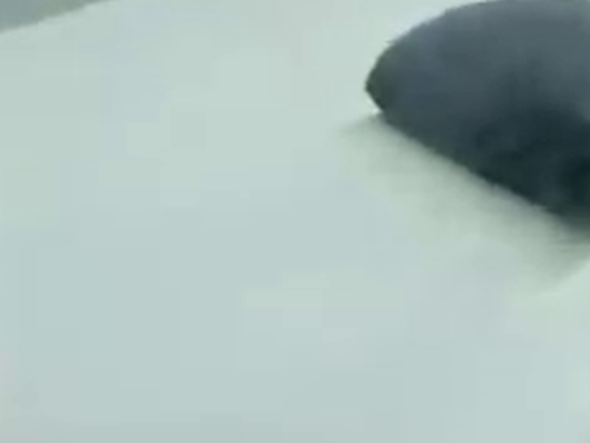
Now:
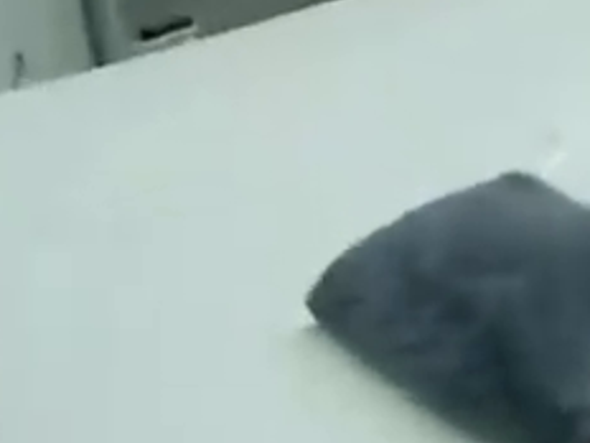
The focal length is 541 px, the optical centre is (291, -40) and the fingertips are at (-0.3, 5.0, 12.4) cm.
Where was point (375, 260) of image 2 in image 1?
[423, 45]
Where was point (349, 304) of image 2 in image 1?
[401, 81]
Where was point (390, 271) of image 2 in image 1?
[438, 53]
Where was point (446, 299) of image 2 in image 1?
[491, 84]
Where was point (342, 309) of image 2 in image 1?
[394, 87]
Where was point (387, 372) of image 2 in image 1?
[436, 145]
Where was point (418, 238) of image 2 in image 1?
[464, 29]
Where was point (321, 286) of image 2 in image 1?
[376, 69]
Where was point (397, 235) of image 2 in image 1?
[444, 24]
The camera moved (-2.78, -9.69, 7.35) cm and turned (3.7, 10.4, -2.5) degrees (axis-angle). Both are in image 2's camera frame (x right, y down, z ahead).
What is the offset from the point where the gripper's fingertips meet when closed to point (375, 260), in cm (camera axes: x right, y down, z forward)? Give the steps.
In image 1: (423, 45)
Lens distortion: too large to triangulate
Depth ≈ 28.0 cm
Right of the camera ≈ 4.9 cm
Down from the camera ≈ 17.7 cm
Offset = (right, down, depth) - fingertips = (4.9, 17.7, 28.0) - (-0.3, 5.0, 12.4) = (5.2, 12.7, 15.6) cm
Between the fingers? no
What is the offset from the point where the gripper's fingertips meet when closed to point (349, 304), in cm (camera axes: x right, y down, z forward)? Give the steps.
In image 1: (401, 81)
Lens distortion: too large to triangulate
Depth ≈ 26.4 cm
Right of the camera ≈ 3.3 cm
Down from the camera ≈ 19.7 cm
Offset = (right, down, depth) - fingertips = (3.3, 19.7, 26.4) - (-0.3, 5.0, 12.4) = (3.6, 14.7, 14.0) cm
Between the fingers? no
